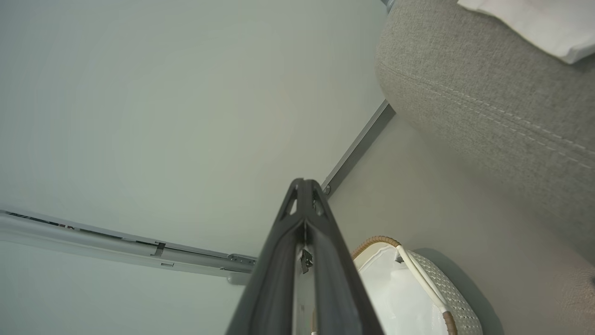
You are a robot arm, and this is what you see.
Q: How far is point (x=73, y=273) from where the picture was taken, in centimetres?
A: Approximately 56.2 cm.
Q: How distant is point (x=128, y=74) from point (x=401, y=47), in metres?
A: My estimate is 0.557 m.
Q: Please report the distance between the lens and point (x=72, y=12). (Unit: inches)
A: That's 16.2 in.
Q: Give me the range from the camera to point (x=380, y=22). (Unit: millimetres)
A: It's 543 mm away.
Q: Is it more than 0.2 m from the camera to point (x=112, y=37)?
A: Yes.
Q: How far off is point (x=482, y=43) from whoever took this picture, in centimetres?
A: 16.9 cm or so.
